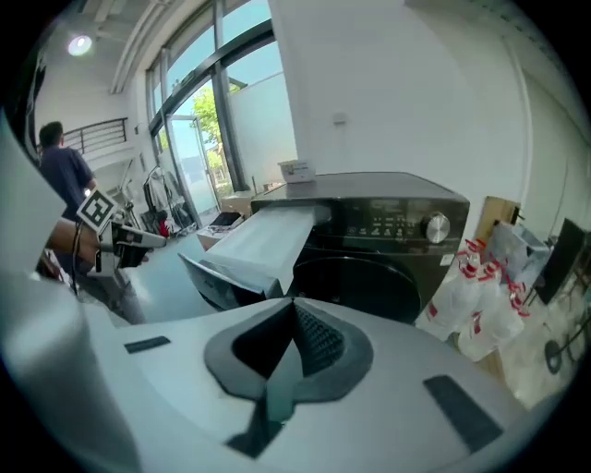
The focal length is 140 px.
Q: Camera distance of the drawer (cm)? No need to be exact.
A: About 22 cm.
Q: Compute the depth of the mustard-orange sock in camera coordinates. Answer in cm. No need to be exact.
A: I can't spot any mustard-orange sock.
